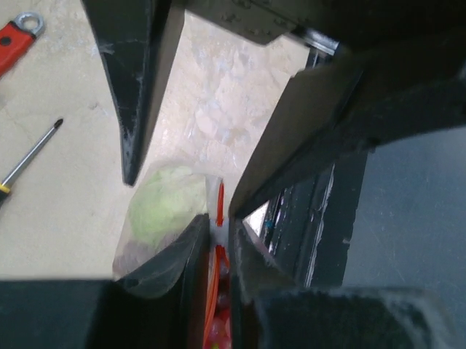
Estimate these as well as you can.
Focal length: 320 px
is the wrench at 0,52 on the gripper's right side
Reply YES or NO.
NO

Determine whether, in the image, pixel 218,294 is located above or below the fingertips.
below

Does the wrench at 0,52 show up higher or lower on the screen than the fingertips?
higher

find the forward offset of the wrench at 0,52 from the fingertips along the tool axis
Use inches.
10.7

